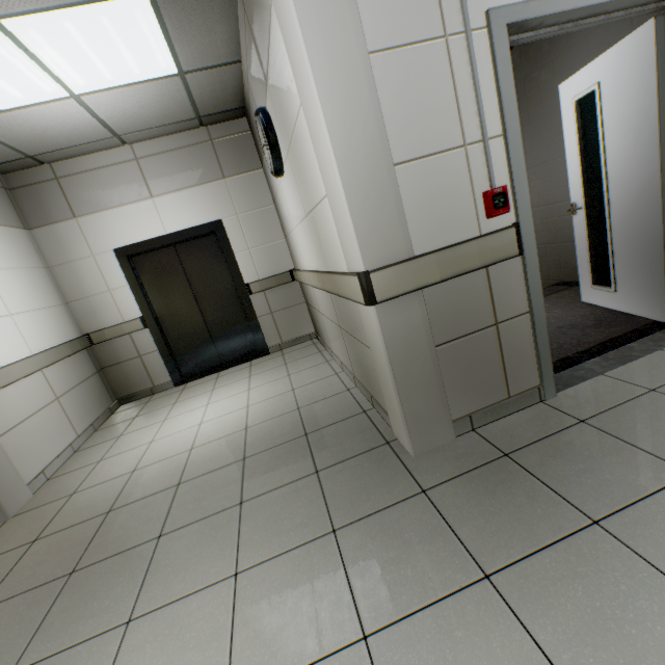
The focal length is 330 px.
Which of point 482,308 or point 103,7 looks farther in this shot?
point 103,7

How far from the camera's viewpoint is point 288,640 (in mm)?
1247

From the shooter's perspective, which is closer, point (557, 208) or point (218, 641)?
point (218, 641)

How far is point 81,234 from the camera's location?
4.43 metres

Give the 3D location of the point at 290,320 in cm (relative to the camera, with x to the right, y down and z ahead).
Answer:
(-66, -19, 525)

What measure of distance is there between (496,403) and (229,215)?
13.9 feet

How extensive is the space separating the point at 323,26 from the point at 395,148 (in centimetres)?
59

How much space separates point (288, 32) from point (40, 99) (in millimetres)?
2882

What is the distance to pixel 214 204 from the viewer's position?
4.70 meters

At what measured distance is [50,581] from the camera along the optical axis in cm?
191

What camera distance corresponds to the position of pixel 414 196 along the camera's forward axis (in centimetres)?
174

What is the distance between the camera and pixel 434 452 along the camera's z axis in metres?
1.99

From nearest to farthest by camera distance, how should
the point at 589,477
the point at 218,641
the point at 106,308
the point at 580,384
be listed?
the point at 218,641, the point at 589,477, the point at 580,384, the point at 106,308

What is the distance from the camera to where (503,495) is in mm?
1573

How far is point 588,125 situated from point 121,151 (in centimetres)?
522

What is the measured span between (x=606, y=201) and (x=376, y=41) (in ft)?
8.23

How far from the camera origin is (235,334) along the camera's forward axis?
5.21m

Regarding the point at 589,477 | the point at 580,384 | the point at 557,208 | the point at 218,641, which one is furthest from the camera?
the point at 557,208

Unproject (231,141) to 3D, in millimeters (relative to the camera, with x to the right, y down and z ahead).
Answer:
(-1402, -2639, 4602)

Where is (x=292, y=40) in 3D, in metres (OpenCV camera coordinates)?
(-0.19, -1.38, 1.57)

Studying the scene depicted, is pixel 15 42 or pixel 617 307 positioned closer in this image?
pixel 15 42

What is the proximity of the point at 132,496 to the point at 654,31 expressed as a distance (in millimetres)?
4775

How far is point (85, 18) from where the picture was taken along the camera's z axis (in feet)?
7.64
